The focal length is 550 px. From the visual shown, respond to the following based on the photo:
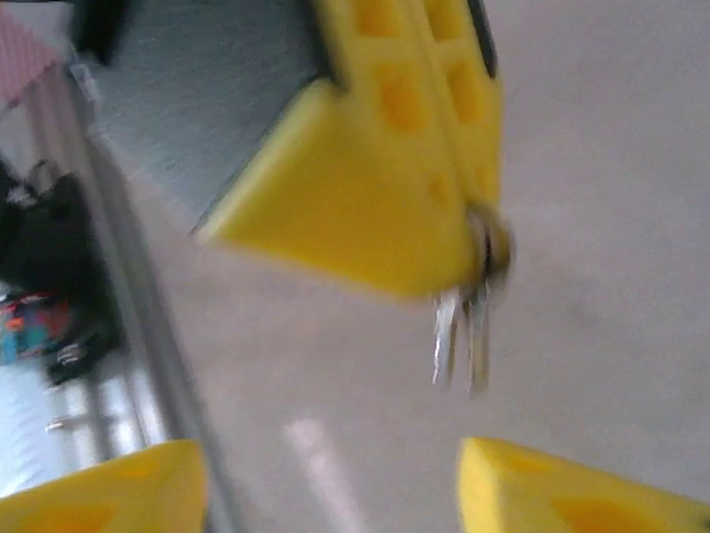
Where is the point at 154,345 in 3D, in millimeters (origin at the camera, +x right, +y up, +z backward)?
(-138, -54, -369)

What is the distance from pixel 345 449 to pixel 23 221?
280mm

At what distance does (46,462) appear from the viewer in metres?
0.369

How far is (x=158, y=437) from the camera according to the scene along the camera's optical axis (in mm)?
336

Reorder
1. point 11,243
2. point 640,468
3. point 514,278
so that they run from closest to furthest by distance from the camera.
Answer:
1. point 640,468
2. point 514,278
3. point 11,243

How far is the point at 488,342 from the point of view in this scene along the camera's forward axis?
0.266 metres

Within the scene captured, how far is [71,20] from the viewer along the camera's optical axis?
3.66 inches

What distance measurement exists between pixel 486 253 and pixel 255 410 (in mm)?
254

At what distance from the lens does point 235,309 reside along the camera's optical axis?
349 mm

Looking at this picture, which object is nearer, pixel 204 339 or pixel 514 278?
pixel 514 278

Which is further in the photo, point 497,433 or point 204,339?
point 204,339

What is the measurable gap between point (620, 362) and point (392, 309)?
0.366ft

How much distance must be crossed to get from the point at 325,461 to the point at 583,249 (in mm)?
166

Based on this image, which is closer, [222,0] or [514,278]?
[222,0]

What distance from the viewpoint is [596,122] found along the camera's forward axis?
0.292 meters

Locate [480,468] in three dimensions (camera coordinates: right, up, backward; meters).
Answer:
(0.018, -0.030, -0.082)

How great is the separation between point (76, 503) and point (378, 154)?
0.060 metres

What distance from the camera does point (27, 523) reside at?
2.55 inches

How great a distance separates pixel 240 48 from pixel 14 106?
690 mm

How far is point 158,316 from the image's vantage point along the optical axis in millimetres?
377

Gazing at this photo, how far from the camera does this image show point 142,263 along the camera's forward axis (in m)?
0.407

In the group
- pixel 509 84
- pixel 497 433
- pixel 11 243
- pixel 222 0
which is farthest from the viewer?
pixel 11 243

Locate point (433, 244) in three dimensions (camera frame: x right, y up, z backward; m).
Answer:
(0.011, 0.003, -0.081)
